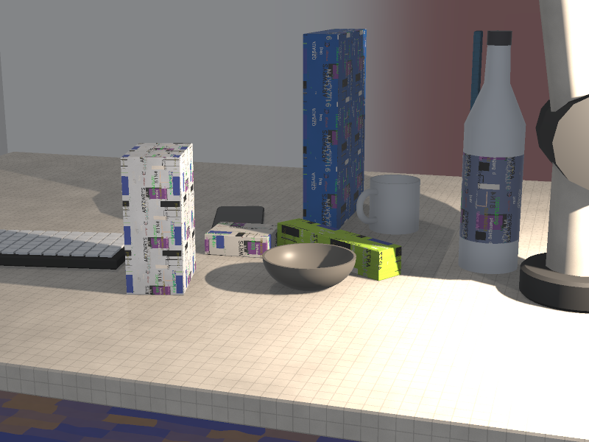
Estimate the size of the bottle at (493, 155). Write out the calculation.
True size ~ 30.3 cm
Opposite edges: (488, 273), (499, 30)
Size in the image = sqrt((499 - 488)**2 + (273 - 30)**2) = 243 px
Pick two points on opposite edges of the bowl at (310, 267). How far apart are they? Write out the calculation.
True size ~ 10.4 cm
Opposite edges: (265, 267), (353, 267)
Size in the image = 353 - 265 = 88 px
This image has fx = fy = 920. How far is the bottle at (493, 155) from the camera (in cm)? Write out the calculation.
Depth = focal length * true size / size in the image = 920 * 30.3 / 243 = 114.7 cm
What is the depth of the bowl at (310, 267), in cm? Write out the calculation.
Depth = focal length * true size / size in the image = 920 * 10.4 / 88 = 108.7 cm
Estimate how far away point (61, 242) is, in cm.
125.5
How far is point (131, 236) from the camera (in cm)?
107.5
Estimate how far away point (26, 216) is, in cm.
147.6
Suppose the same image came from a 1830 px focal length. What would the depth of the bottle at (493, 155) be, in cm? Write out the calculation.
Depth = focal length * true size / size in the image = 1830 * 30.3 / 243 = 228.2 cm
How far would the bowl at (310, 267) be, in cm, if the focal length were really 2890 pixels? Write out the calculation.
Depth = focal length * true size / size in the image = 2890 * 10.4 / 88 = 341.5 cm
